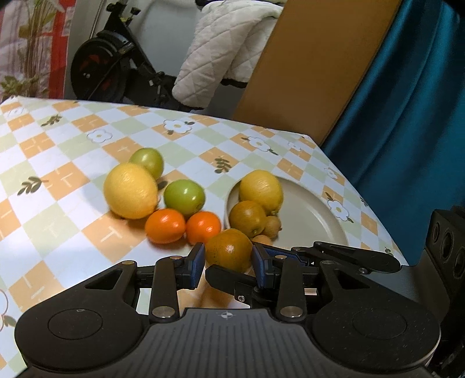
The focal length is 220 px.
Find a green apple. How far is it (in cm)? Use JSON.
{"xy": [184, 196], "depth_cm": 23.0}
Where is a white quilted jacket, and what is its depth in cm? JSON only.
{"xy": [233, 30], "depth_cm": 59.0}
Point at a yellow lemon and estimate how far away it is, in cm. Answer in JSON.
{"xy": [130, 188], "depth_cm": 19.8}
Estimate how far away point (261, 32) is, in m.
0.634
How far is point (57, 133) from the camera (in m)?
0.267
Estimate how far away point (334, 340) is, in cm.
4.4
